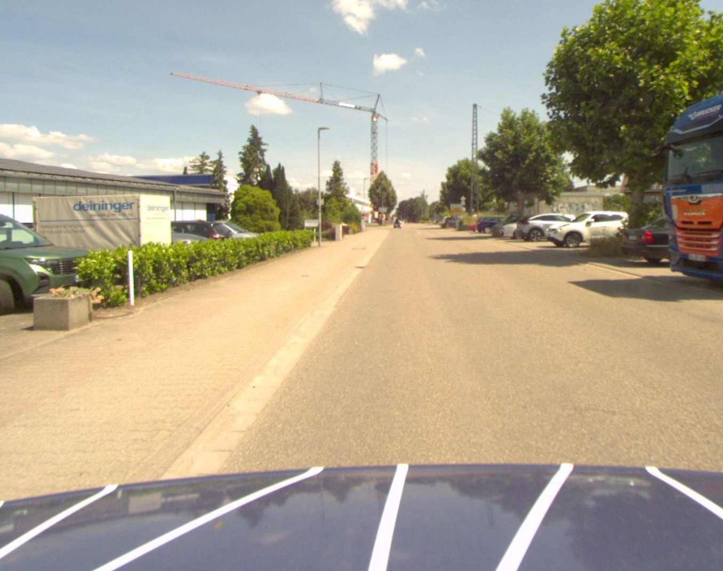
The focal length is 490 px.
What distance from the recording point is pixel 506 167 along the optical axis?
29839mm

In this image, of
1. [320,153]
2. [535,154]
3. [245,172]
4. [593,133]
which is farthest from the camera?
[245,172]

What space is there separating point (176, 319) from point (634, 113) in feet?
42.8

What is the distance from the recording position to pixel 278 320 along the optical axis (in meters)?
8.10

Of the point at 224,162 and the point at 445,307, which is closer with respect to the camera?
the point at 445,307

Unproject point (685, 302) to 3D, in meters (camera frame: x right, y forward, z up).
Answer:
(5.79, 8.26, -0.30)

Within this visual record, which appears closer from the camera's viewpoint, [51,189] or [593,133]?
[593,133]

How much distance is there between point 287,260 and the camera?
19555 mm

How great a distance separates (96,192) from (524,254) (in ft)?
66.6

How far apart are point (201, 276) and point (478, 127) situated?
42.7 metres

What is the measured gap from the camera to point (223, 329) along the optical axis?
7.63 m

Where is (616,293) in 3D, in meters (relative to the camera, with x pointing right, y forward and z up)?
(5.14, 9.40, -0.16)

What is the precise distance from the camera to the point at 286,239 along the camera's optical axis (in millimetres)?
20256

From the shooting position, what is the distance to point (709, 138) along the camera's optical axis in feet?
26.2

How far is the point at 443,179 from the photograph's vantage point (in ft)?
205

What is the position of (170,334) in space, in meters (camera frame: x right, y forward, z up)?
(-2.72, 7.45, -0.66)

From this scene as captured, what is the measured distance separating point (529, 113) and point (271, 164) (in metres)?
18.5

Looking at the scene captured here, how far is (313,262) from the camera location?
18373 millimetres

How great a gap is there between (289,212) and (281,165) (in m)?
3.39

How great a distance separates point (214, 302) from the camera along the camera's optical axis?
1010 cm

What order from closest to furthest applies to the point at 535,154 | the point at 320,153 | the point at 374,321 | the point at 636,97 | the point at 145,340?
the point at 145,340 → the point at 374,321 → the point at 636,97 → the point at 320,153 → the point at 535,154

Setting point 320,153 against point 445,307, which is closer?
point 445,307

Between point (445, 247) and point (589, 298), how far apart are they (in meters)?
14.8
